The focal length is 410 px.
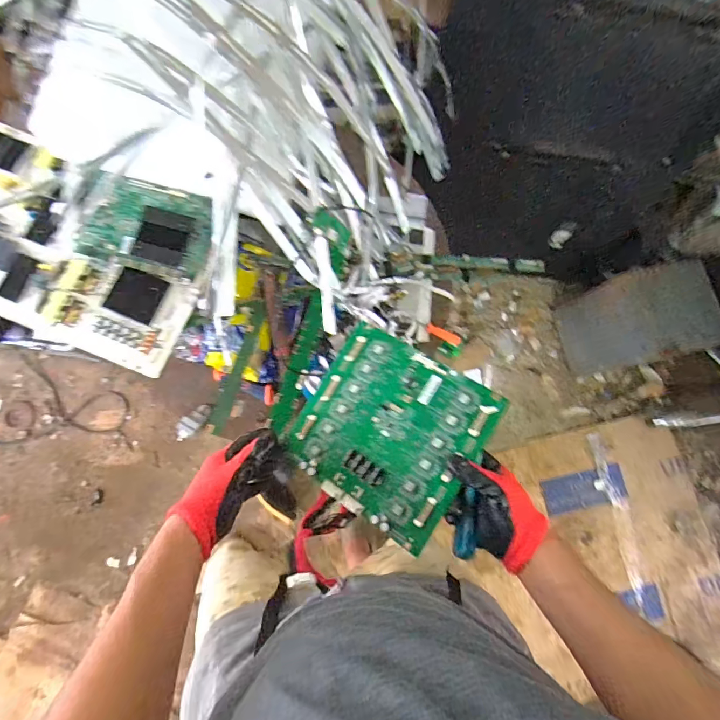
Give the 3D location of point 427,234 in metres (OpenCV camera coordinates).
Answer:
(0.154, -0.287, 0.932)

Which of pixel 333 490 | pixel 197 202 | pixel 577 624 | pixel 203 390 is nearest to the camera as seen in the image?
pixel 577 624

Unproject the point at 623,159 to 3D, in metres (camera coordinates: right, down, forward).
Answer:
(0.695, -0.529, 1.075)

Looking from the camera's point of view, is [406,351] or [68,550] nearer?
[406,351]

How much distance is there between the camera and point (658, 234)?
1.332m

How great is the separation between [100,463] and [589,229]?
1.650 metres

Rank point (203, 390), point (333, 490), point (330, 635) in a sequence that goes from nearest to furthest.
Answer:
point (330, 635), point (333, 490), point (203, 390)

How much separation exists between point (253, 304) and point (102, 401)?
32.40 inches

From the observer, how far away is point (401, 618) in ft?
1.093

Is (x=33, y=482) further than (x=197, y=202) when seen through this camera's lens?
Yes

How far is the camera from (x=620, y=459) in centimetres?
136.1

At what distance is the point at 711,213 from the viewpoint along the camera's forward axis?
129.9cm

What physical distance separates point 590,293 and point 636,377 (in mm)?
393

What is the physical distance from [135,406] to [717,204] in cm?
187.4

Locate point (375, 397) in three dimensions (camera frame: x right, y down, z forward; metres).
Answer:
(0.021, 0.050, 0.547)

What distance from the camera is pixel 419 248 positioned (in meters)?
0.933

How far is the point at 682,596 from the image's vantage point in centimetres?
130.1

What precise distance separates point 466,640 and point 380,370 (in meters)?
0.321

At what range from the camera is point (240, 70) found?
59.3 cm

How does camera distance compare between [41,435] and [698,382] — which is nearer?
[41,435]

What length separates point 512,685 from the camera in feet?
0.860

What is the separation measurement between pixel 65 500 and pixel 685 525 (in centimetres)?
193.0

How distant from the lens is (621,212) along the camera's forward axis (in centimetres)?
121.1
